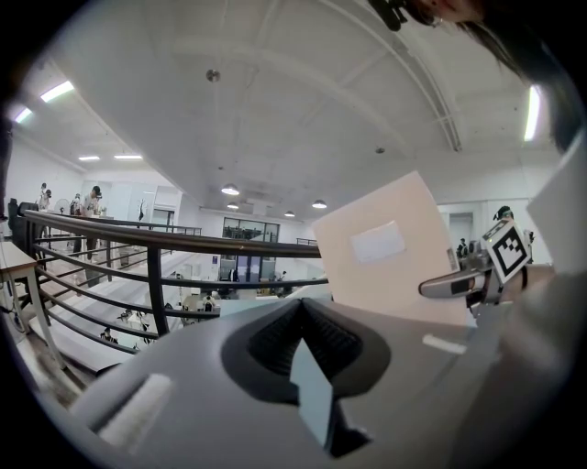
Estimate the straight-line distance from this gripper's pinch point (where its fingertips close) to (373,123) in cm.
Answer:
358.9

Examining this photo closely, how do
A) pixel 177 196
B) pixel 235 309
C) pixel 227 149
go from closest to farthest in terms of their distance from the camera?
pixel 235 309
pixel 227 149
pixel 177 196

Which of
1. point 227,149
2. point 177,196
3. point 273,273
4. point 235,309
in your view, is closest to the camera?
point 235,309

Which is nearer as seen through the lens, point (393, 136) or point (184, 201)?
point (393, 136)

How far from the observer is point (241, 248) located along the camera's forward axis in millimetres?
628

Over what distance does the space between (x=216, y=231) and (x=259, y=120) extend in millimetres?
5346

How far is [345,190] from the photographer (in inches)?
195.37

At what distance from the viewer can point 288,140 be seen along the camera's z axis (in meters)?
3.045

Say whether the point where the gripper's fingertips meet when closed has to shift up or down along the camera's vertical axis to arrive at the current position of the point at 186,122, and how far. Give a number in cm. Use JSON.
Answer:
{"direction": "up", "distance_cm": 248.1}

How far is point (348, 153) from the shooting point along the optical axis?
332.6cm

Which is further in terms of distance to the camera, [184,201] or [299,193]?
[299,193]

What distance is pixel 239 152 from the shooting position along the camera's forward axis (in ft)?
11.028

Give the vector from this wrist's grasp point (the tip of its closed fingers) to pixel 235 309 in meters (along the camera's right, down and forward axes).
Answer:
(-0.241, 0.242, 0.353)

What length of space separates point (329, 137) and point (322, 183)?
211.0cm

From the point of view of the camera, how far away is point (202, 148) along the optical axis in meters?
2.962

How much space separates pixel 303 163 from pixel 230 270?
20.248ft

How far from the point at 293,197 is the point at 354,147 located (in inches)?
139.00

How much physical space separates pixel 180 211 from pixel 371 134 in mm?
6074

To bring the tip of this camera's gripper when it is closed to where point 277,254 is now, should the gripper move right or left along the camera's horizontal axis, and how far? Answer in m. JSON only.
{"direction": "left", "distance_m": 0.105}

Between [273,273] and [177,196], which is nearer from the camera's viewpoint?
[177,196]

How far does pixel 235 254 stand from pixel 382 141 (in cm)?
393.7

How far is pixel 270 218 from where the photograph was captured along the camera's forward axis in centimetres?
720.2

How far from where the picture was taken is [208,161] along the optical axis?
3526mm

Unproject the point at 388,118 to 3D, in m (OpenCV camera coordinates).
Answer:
(1.899, -2.349, 2.018)

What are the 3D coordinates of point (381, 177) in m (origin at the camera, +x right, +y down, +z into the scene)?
(2.632, -1.714, 3.705)

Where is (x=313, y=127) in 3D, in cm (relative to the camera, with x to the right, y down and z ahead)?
(38.2, -234.2, 262.6)

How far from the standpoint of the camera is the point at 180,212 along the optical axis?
3.902 metres
